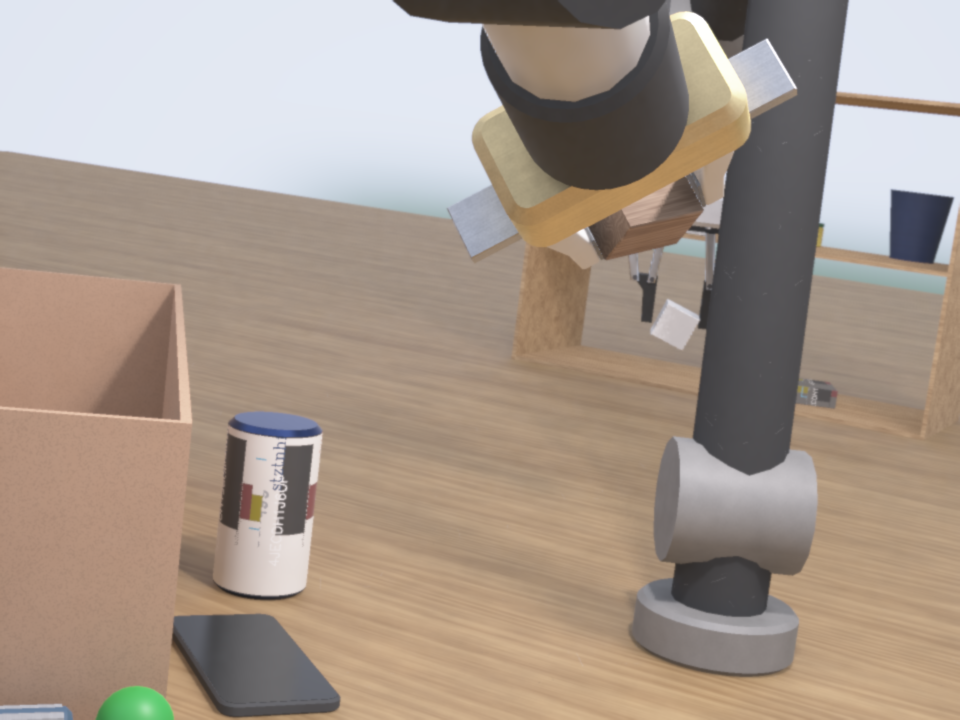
Next, the distance between the can at (x=267, y=505) and the block at (x=674, y=325). Answer: ~451 millimetres
Could you estimate how far the block at (x=674, y=325) is from the camera? Answer: ~1323 millimetres
Are the camera and the phone at (x=252, y=666) separated by more than 2000 millimetres? Answer: No
